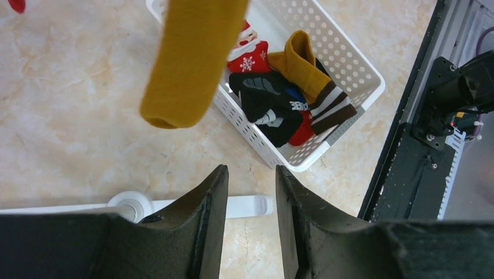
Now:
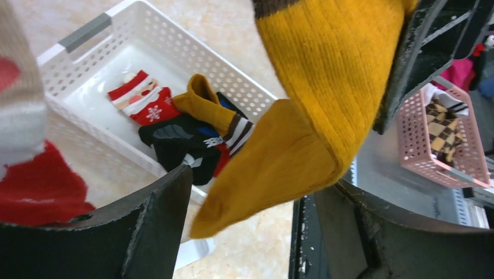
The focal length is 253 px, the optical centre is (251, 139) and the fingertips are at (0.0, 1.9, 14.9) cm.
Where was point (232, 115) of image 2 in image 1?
[326, 81]
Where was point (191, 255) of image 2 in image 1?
[248, 210]
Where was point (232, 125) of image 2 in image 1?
[323, 93]
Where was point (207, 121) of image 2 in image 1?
[298, 84]
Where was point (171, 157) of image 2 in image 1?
[255, 107]
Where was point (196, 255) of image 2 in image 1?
[252, 211]
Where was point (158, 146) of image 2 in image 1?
[245, 94]
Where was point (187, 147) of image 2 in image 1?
[272, 102]
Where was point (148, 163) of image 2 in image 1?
[231, 108]
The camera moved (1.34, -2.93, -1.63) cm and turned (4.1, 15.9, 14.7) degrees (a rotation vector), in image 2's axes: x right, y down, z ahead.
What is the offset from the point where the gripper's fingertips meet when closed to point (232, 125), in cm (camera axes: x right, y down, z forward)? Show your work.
Match in image 1: (323, 93)
Lens distortion: small
Corrected for the turn = (323, 93) rotated by (-4.1, -15.9, -14.7) degrees = (240, 105)
Parallax in y = 105 - 125 = -20 px
Pixels from centre = 105 - 139 = -34 px
Depth = (focal length * move down - pixels from centre * move ahead) / parallax = (253 * (-2.93) - (-34) * (-1.63)) / (-20) = (-741.29 - 55.42) / (-20) = -796.71 / (-20) = 39.8 cm
Right of the camera = (x - centre x) * depth / focal length = (232 - 251) * 39.8 / 253 = -3.0 cm
Down from the camera = (y - centre y) * depth / focal length = (125 - 139) * 39.8 / 253 = -2.2 cm
Offset = (right, down, depth) - fingertips = (-3.0, -2.2, 39.8) - (0.0, 1.9, 14.9) = (-3.0, -4.1, 24.9) cm
Between the fingers? no
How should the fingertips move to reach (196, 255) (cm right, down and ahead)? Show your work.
Match in image 1: (252, 211)
Lens distortion: small, but the shift is too small to rely on once the turn is undone
Depth by eye ~ 35.1 cm
Right of the camera ~ -7.7 cm
Down from the camera ~ 16.3 cm
Offset = (right, down, depth) - fingertips = (-7.7, 16.3, 35.1) - (0.0, 1.9, 14.9) = (-7.7, 14.4, 20.2) cm
Between the fingers? no
